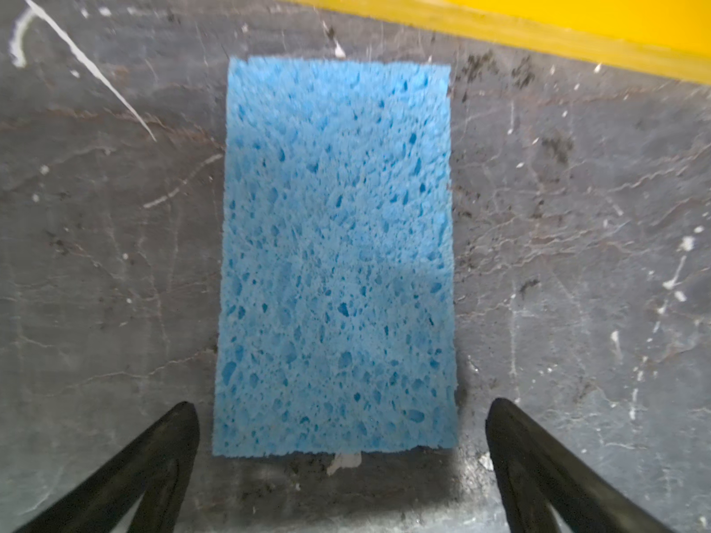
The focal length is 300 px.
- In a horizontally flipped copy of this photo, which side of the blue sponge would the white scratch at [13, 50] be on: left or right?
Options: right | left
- right
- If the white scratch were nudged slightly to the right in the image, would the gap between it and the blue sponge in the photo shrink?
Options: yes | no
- yes
